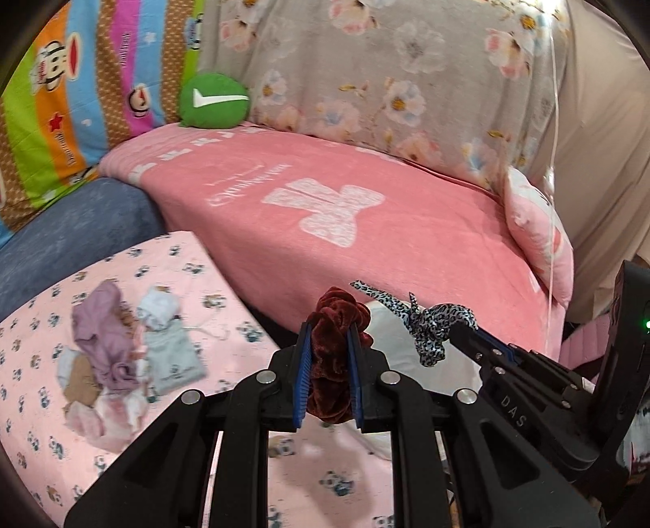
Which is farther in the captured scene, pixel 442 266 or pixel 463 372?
pixel 442 266

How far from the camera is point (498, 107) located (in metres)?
0.591

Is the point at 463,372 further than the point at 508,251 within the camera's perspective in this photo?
No

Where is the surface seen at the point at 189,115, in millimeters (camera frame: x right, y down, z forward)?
(-640, -682, 852)

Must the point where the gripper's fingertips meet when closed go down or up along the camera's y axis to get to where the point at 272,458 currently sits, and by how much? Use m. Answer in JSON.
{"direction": "down", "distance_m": 0.173}

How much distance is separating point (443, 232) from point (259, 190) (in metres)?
0.432

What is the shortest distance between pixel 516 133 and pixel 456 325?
0.862m

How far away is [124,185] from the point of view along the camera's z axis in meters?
0.569

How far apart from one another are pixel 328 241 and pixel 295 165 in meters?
0.364

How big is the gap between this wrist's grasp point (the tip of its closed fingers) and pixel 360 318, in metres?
0.018

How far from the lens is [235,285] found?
1.809 feet

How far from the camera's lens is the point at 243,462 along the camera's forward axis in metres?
0.041

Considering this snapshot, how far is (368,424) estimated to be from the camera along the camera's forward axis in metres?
0.062

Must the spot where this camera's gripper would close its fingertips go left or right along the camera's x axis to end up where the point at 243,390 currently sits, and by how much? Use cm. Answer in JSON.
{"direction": "left", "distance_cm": 2.7}

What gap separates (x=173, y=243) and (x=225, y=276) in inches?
6.39

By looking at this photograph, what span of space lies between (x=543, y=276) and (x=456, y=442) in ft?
2.581

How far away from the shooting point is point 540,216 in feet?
1.574

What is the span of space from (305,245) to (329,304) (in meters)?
0.296

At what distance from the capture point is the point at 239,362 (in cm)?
28.6

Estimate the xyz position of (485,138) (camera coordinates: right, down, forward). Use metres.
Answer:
(0.557, -0.460, 0.690)

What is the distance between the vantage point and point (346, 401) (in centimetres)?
11.9

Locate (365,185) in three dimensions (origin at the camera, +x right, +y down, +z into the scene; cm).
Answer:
(9.2, -21.9, 64.7)

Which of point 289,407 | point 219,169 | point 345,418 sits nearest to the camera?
point 289,407

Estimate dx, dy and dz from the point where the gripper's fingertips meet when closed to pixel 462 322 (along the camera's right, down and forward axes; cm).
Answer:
(10.0, 0.8, 3.8)

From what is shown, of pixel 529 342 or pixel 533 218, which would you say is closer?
pixel 529 342

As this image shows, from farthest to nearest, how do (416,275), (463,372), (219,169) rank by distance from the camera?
(219,169) > (416,275) > (463,372)

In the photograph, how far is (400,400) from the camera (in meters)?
0.064
